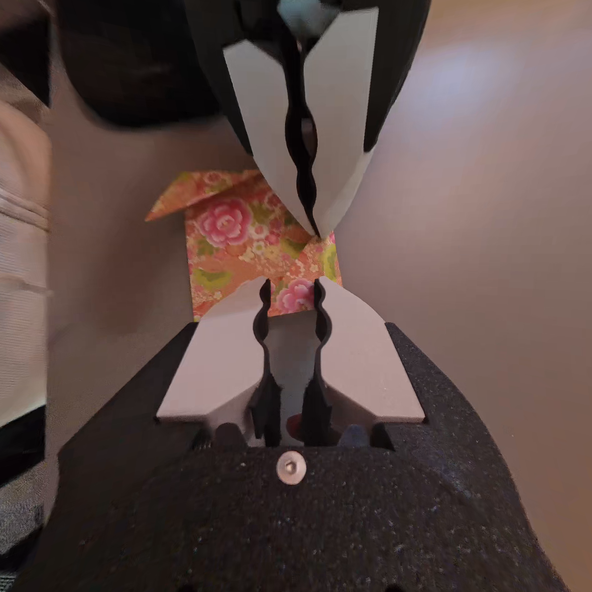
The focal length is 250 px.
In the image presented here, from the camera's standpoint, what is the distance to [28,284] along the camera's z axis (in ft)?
0.51

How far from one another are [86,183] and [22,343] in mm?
111

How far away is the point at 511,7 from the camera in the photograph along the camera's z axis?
0.17 m

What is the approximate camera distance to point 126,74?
153 millimetres

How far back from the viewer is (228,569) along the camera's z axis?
3.8cm

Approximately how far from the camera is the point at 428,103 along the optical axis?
164 mm

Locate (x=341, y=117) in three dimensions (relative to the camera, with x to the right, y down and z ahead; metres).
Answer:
(0.018, -0.072, 0.100)

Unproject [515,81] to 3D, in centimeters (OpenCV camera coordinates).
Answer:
(14.3, -14.1, 16.2)

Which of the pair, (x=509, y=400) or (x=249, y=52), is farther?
(x=509, y=400)

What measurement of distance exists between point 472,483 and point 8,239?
0.770ft

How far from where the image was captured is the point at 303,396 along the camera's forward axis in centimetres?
15.2

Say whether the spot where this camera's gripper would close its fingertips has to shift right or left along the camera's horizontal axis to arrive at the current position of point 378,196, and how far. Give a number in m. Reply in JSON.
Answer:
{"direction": "right", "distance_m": 0.055}

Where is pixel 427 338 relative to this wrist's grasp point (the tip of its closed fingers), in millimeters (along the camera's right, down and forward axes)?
(82, 34, 7)

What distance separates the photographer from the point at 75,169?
0.558ft

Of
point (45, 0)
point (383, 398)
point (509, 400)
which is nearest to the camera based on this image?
point (383, 398)

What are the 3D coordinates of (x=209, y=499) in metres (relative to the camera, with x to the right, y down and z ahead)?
(-0.016, 0.037, 0.045)

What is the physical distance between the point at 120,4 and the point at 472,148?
0.24m

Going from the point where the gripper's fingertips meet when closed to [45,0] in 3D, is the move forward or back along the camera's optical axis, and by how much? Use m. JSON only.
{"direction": "forward", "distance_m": 0.037}

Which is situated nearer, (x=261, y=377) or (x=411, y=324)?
(x=261, y=377)

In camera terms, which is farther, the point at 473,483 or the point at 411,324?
the point at 411,324

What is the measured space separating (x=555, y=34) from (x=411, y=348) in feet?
0.80

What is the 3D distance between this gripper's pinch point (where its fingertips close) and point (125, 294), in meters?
0.11

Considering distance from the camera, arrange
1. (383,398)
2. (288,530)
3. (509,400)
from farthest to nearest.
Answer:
(509,400) → (383,398) → (288,530)

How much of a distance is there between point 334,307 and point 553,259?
0.501ft

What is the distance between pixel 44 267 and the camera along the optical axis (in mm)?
164

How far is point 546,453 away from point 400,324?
0.11 m

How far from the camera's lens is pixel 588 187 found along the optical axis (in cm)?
15.5
